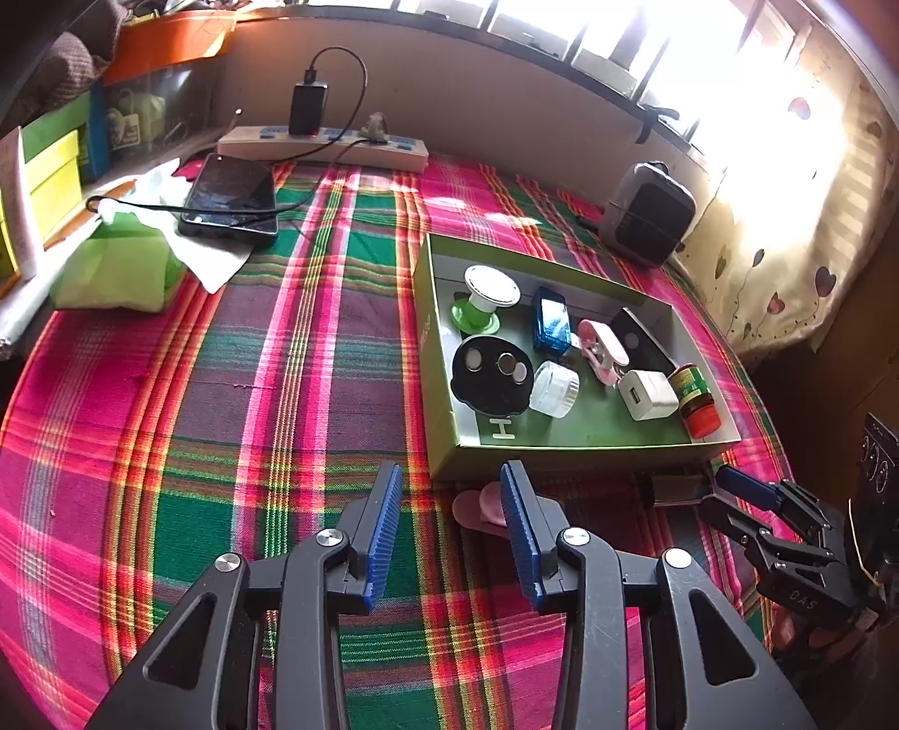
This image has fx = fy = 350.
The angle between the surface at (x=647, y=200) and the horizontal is 85 degrees.
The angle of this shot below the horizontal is 47 degrees.
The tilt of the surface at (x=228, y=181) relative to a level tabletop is 20 degrees.
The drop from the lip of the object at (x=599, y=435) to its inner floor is 36 mm.
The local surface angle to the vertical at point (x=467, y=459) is 1 degree.
